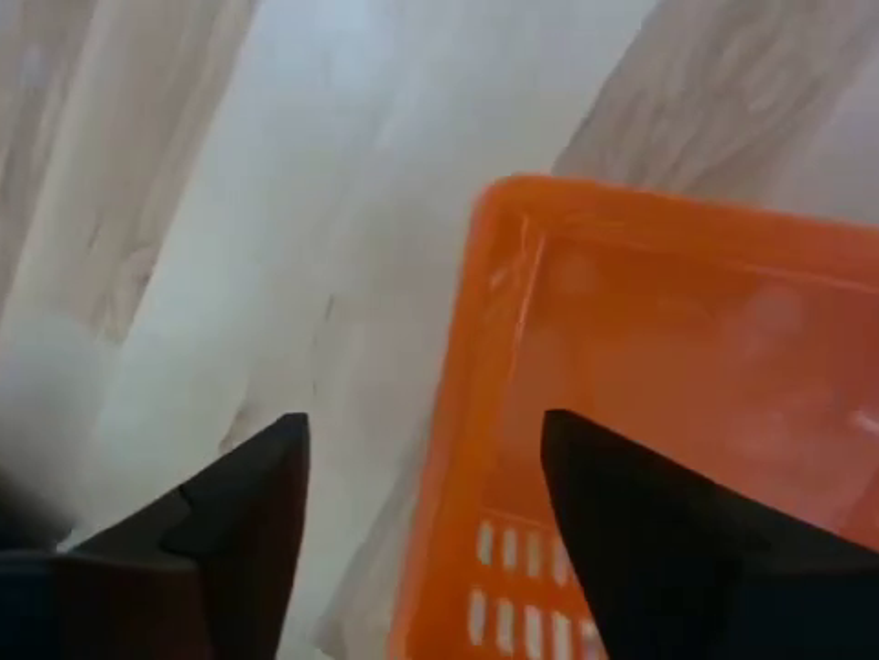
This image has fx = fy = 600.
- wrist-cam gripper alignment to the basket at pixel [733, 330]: 3.5in to the right and 0.0in up
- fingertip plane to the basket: 2.2in
